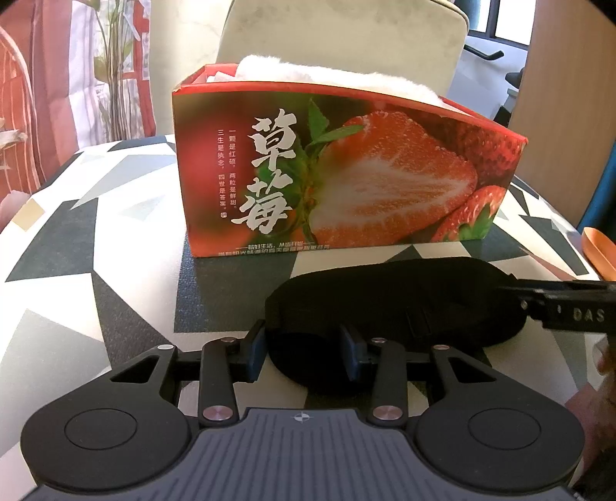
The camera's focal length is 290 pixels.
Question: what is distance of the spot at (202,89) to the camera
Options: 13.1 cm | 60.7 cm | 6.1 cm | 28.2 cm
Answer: 13.1 cm

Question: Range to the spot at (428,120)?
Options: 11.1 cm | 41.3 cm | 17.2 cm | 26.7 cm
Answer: 17.2 cm

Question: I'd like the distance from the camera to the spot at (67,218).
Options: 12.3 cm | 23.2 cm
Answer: 23.2 cm

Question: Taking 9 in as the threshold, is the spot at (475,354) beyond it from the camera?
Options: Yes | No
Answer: No

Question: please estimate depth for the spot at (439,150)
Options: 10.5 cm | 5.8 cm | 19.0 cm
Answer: 19.0 cm

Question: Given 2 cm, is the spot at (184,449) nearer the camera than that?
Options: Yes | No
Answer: No

